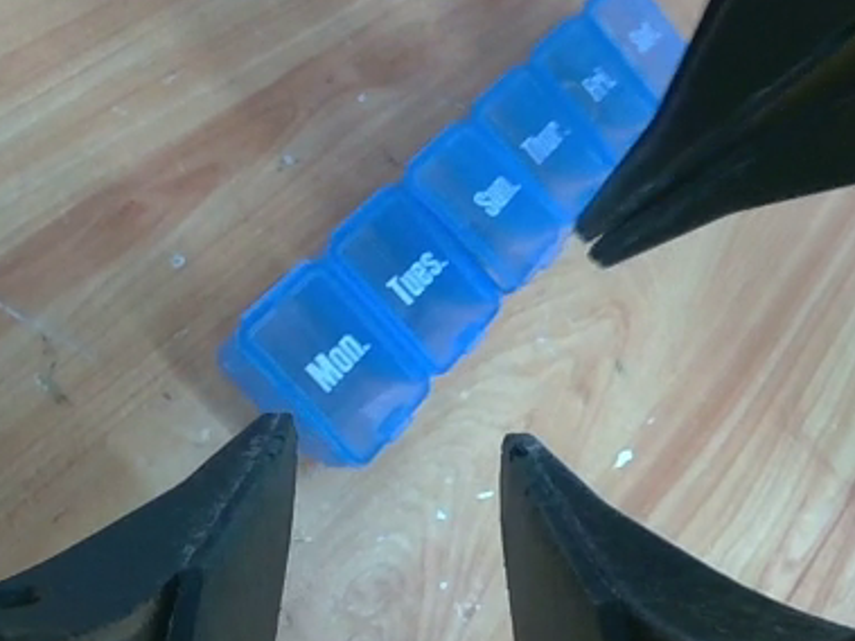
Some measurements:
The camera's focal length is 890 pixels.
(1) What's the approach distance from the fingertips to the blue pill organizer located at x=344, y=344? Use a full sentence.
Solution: The fingertips would come level with the blue pill organizer located at x=344, y=344 after a forward move of 34 mm.
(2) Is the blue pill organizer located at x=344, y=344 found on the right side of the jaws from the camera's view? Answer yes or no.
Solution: No.
